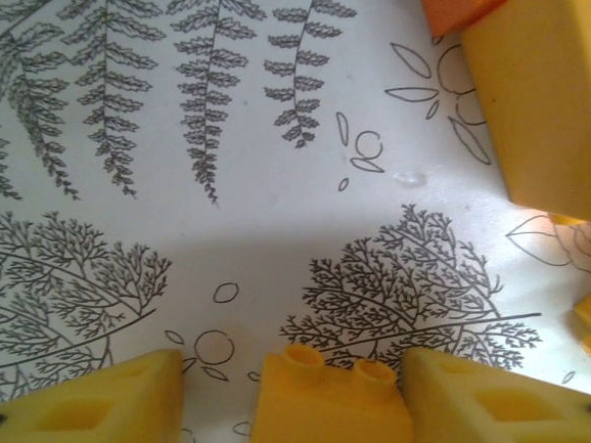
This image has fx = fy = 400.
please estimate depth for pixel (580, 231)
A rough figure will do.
Roughly 4 in.
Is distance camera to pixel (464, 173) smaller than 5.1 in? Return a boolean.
true
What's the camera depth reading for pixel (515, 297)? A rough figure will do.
Maybe 4 in.
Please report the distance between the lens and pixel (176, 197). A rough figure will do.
Somewhere near 3 in.
